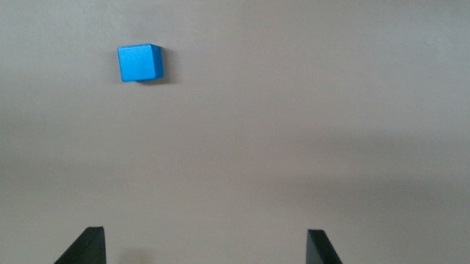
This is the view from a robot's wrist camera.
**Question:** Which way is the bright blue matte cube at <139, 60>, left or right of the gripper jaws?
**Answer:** Left.

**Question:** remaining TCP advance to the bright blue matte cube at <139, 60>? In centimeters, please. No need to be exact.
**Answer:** 33 centimeters.

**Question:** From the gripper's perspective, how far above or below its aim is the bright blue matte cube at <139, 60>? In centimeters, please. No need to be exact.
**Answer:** 10 centimeters up.

